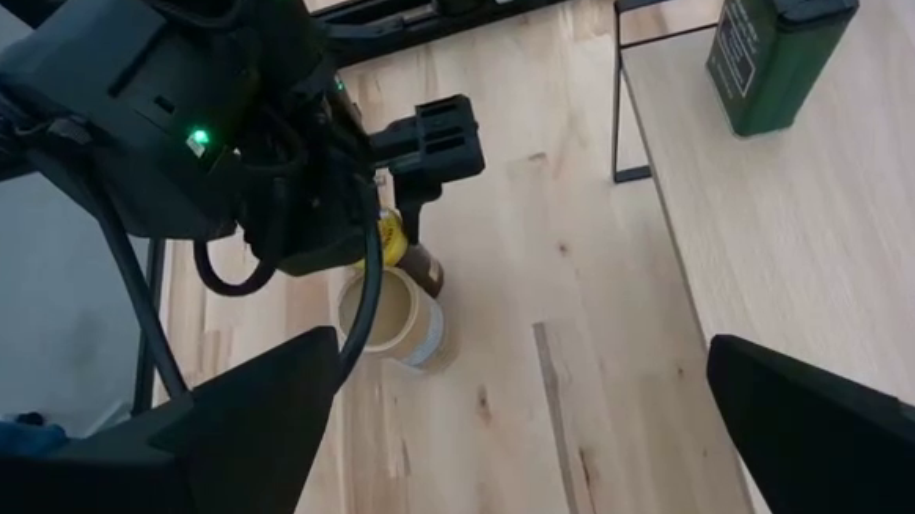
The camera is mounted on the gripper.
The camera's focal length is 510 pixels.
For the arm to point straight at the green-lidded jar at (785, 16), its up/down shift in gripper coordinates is 8 centimetres up.
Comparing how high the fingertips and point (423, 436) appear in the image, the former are higher.
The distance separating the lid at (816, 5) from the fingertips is 20 centimetres.
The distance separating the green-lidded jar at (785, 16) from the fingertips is 20 centimetres.
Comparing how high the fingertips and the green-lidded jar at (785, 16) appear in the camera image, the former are lower.
